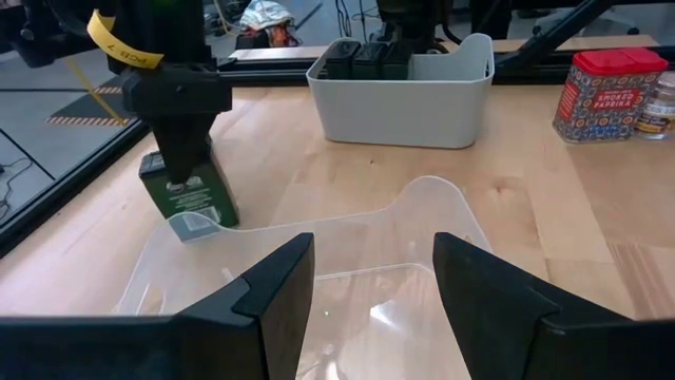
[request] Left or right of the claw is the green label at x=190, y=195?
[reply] Left for the green label at x=190, y=195.
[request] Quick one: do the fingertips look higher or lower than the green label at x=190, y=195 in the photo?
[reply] The fingertips are lower in the photo.
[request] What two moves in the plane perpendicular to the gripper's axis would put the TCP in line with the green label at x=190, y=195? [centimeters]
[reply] Move 13.7 cm to the left and 4.5 cm down.
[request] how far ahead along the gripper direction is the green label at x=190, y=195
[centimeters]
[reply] The green label at x=190, y=195 is 17.3 cm ahead.
